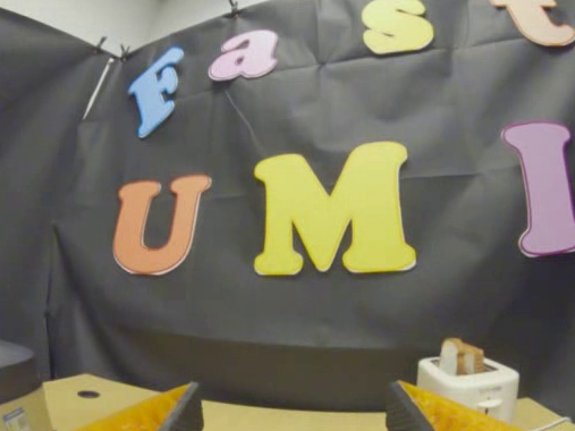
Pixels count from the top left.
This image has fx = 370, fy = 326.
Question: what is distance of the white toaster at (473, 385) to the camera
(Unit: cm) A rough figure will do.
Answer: 41 cm.

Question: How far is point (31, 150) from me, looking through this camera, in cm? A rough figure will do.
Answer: 114 cm.

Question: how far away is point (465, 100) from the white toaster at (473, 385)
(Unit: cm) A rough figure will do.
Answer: 68 cm.

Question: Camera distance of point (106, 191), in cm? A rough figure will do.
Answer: 116 cm.

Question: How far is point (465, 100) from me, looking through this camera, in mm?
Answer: 756 mm.

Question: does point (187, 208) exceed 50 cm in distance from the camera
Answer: Yes.

